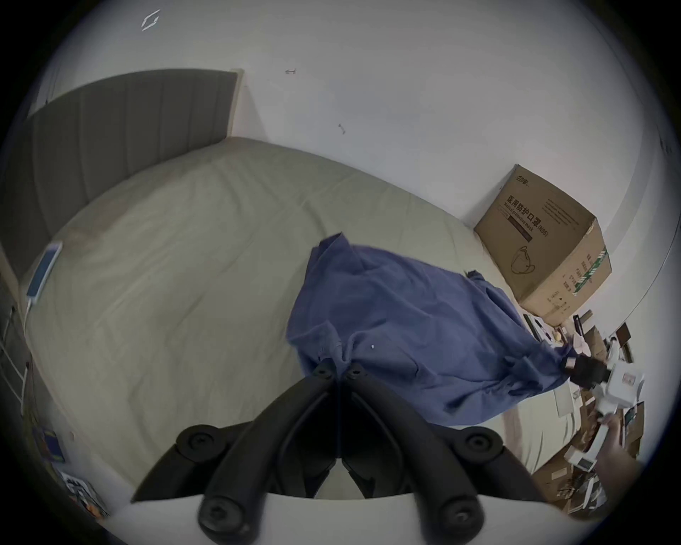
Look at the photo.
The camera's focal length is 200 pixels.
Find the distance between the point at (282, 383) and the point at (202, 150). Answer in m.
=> 0.880m
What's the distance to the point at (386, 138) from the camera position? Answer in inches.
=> 32.0in
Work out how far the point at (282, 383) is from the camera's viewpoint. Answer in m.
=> 0.200m
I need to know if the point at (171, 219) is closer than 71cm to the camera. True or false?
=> True
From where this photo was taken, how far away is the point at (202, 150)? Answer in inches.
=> 23.1in
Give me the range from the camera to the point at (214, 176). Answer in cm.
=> 45.2cm
